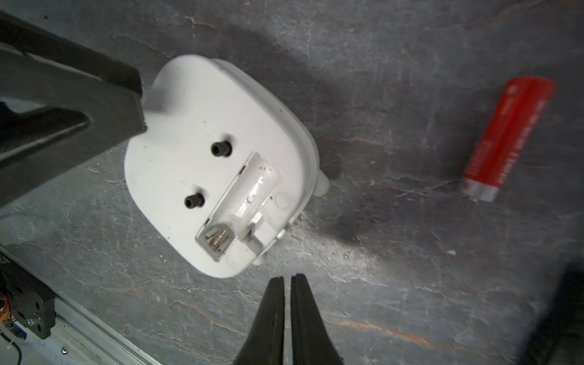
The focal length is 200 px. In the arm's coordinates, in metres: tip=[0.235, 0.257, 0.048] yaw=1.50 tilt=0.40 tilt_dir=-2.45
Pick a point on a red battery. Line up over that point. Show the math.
Red battery: pixel (524, 99)
Going straight down, the gripper lands at: (306, 249)
Gap right in the image ≈ 0.089 m
Gap up in the image ≈ 0.080 m
Image right, in the arm's axes = (cos(yaw), sin(yaw)) = (cos(1.50), sin(1.50)) = (0.071, 0.997)
Image up, in the arm's axes = (-sin(yaw), cos(yaw)) = (-0.997, 0.071)
Move = gap right × image right + gap up × image up = 0.089 × (0.071, 0.997) + 0.080 × (-0.997, 0.071) = (-0.073, 0.094) m
Goal = tip + move = (0.235, 0.257) + (-0.073, 0.094) = (0.162, 0.351) m
Distance to move = √((-0.073)² + 0.094²) = 0.119 m
Lined up already (within 0.02 m)? 0.119 ≥ 0.02, so no
